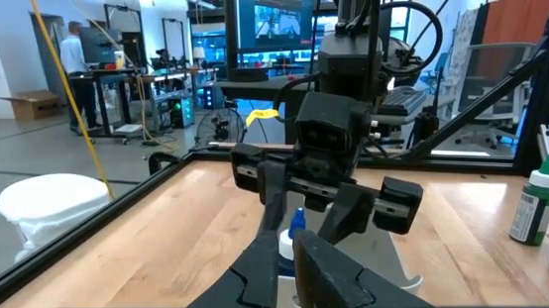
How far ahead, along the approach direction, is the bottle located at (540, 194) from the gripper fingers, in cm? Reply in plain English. The bottle located at (540, 194) lies ahead of the gripper tips, along the gripper axis, by 26.9 cm.
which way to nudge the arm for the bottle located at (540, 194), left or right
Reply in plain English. With the gripper as reference, the bottle located at (540, 194) sits to the right.
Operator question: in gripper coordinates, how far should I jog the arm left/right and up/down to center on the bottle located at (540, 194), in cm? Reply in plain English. To line the gripper up with the bottle located at (540, 194) in its own frame, it should move 34.4 cm right and 9.3 cm down.
